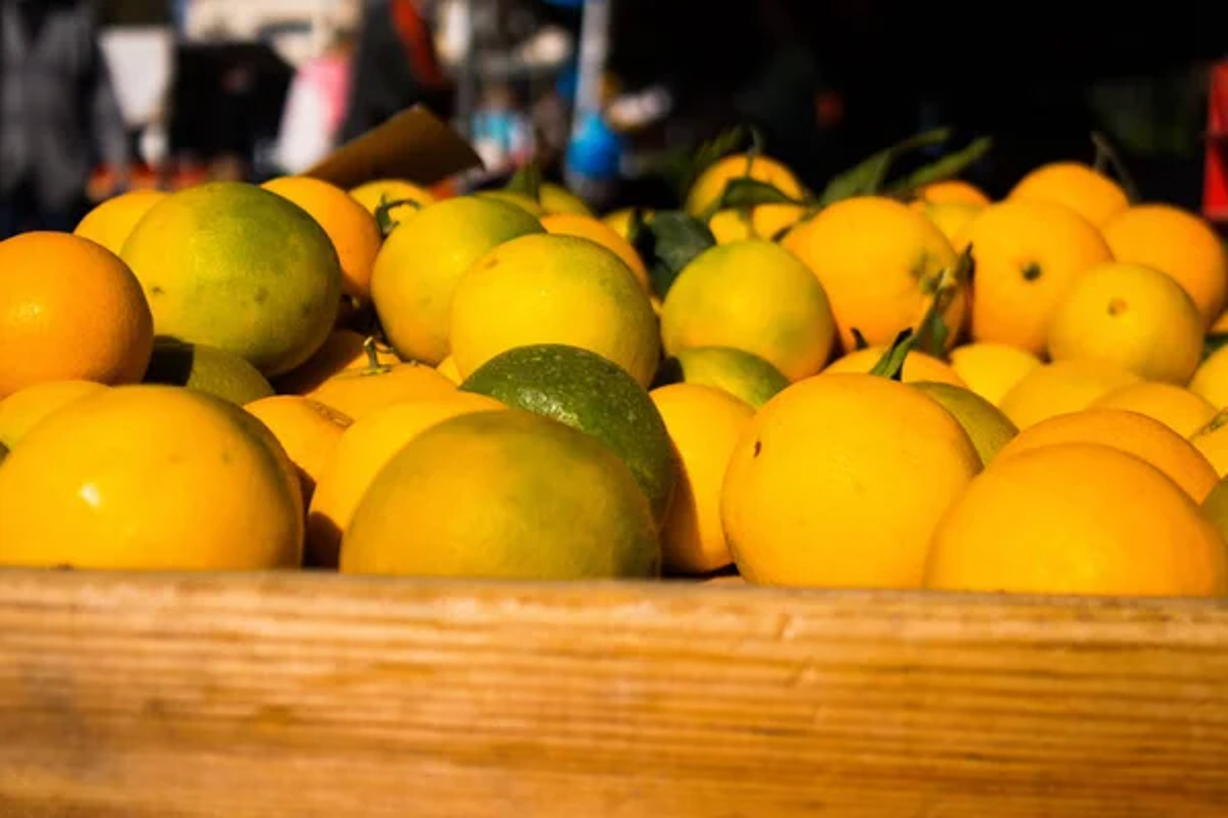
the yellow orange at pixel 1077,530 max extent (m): 0.06
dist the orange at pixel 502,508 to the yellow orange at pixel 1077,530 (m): 0.13
